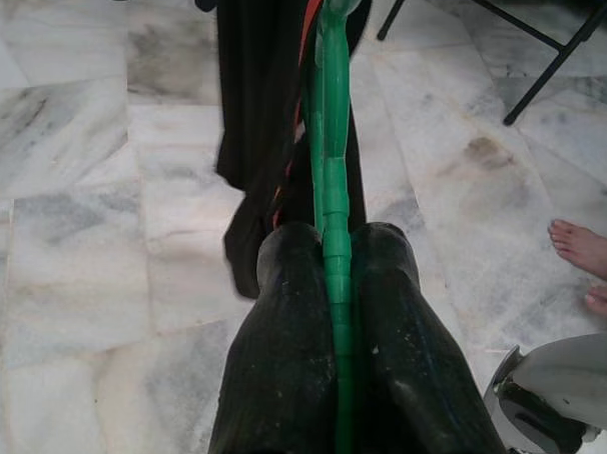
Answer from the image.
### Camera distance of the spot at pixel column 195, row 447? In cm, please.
Close to 68.7 cm.

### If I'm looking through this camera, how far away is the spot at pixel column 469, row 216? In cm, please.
Looks like 90.1 cm.

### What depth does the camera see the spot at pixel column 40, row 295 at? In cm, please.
About 75.8 cm.

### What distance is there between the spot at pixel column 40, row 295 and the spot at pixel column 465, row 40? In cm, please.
That's roughly 121.1 cm.

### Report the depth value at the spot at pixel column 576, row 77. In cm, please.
That's 110.3 cm.

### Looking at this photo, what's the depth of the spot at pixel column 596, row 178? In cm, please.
Roughly 96.6 cm from the viewpoint.

